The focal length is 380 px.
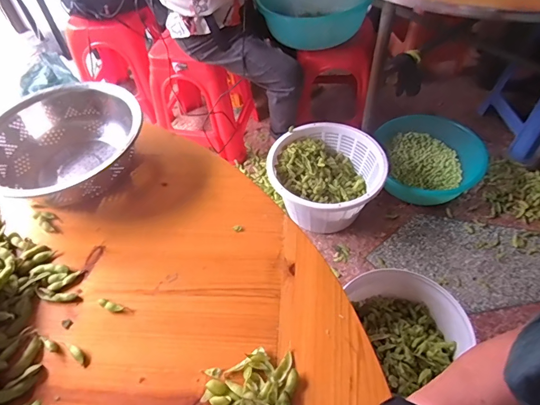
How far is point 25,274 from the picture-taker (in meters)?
0.487

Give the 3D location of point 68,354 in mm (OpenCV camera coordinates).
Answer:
(-229, 172, 424)

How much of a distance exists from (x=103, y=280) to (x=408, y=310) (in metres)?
0.767

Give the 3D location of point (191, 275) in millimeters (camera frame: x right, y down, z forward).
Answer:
(-99, 92, 477)

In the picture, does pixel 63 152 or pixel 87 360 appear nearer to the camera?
pixel 87 360

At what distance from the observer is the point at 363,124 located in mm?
1597

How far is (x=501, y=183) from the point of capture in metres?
1.637

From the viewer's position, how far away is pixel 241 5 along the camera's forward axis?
1262 mm

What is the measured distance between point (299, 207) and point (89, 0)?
1098 mm

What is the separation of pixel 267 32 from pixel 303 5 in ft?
0.833

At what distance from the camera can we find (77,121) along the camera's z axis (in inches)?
25.30

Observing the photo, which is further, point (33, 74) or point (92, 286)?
point (33, 74)

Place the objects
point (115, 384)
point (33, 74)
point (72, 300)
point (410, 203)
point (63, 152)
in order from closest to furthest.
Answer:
point (115, 384) → point (72, 300) → point (63, 152) → point (410, 203) → point (33, 74)

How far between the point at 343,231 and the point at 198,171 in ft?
3.139

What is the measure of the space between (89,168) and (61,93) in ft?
0.407

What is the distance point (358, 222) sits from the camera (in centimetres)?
148.5

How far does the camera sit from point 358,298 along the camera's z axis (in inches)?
40.26

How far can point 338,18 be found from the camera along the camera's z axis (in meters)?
1.317

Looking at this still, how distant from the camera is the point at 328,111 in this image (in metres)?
1.988

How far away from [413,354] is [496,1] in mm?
1007

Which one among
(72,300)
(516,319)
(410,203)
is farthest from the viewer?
(410,203)

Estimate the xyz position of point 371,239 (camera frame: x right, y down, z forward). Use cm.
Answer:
(37.8, 14.0, 142.6)

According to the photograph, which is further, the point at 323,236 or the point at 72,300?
the point at 323,236
